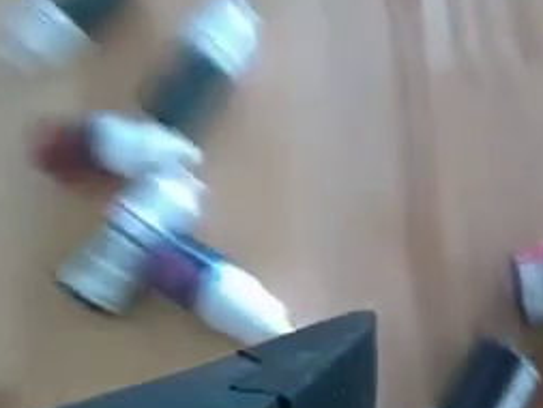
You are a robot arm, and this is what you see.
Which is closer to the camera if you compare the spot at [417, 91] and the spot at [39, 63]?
spot at [417, 91]
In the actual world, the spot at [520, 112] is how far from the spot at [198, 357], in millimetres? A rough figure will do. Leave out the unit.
123
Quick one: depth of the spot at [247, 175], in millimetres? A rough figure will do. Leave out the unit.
230
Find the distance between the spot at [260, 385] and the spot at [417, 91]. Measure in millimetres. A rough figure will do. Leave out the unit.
169
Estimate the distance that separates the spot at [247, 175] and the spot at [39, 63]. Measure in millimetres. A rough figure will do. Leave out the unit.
97
